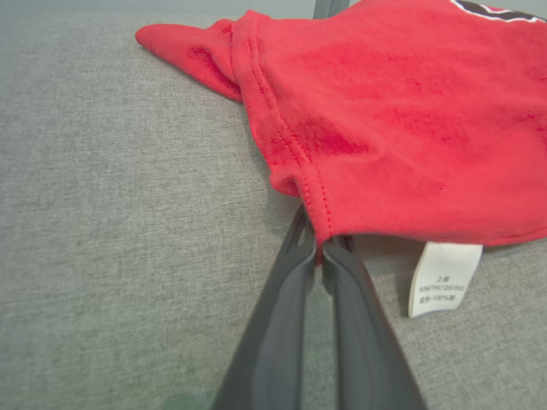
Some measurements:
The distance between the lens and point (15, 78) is 0.162 m.
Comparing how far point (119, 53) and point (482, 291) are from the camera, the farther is point (119, 53).
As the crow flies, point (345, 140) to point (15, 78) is 0.187 m.
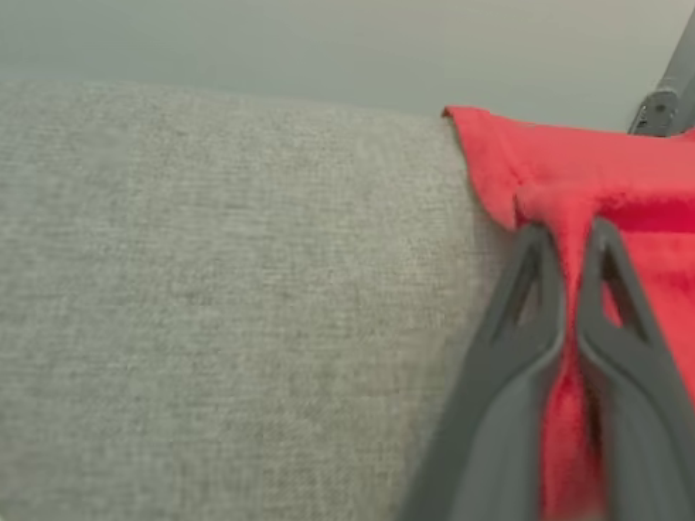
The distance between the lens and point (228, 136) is 0.215 m.
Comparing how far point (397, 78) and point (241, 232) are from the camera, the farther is point (397, 78).
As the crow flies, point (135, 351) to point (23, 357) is 0.019 m.
